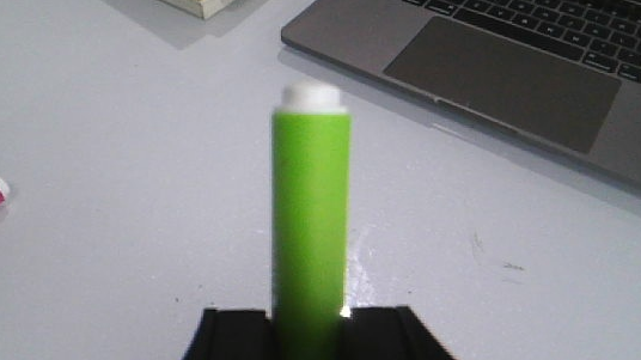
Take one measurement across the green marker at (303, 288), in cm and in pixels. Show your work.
True span ≈ 1.4 cm
Edge pixels: (272, 288), (345, 288)
Apparent span = 345 - 272 = 73 px
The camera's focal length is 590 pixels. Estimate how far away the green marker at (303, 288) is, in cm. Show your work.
Depth = focal length × true span / apparent span = 590 × 1.4 / 73 = 11.3 cm
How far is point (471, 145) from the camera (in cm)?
36.5
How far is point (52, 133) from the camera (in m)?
0.363
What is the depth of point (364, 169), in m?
0.349
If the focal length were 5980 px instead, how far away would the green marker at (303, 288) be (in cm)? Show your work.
Depth = focal length × true span / apparent span = 5980 × 1.4 / 73 = 114.7 cm
